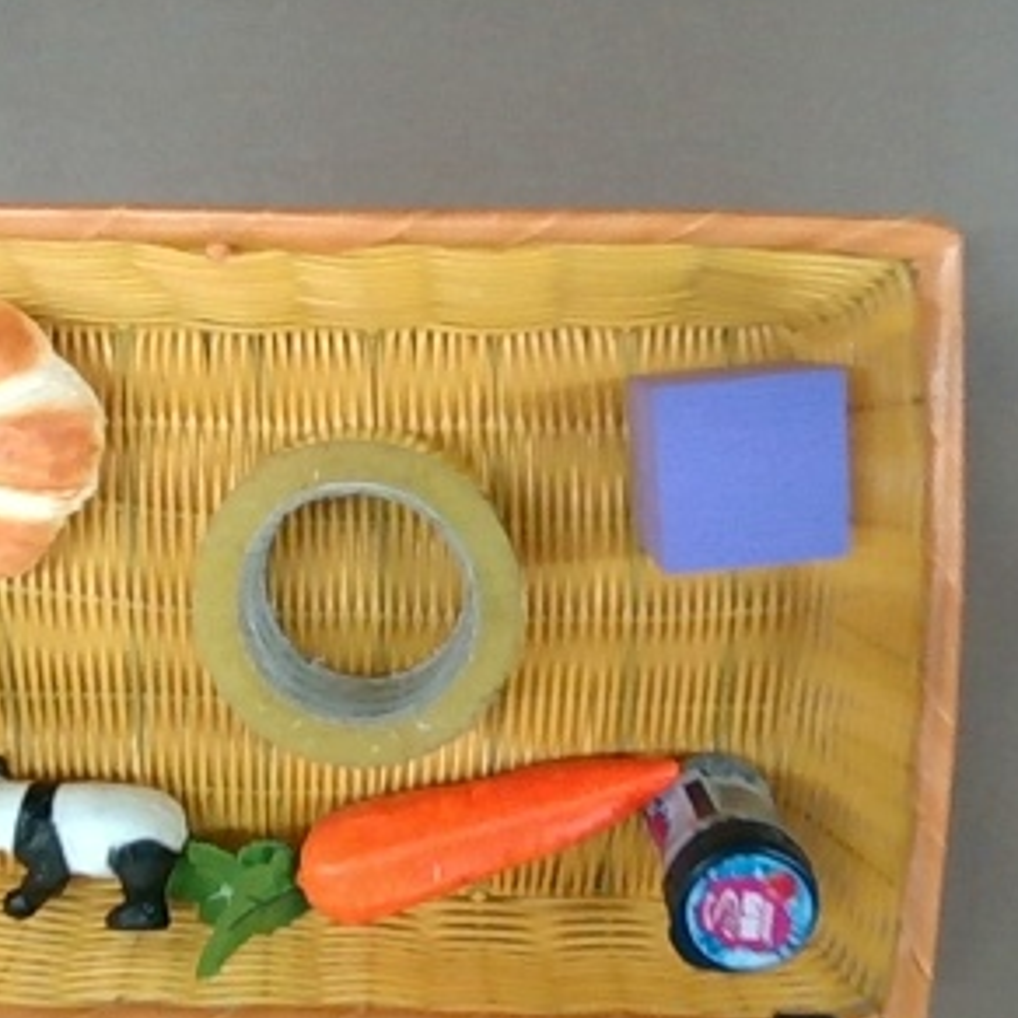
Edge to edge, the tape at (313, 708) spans 11 centimeters.
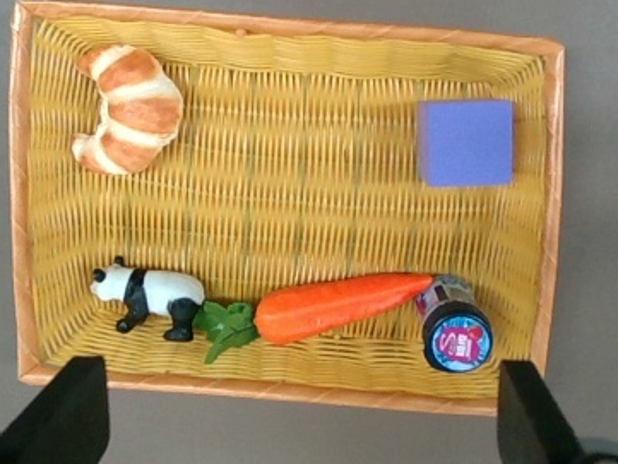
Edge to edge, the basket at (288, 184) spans 28 centimeters.
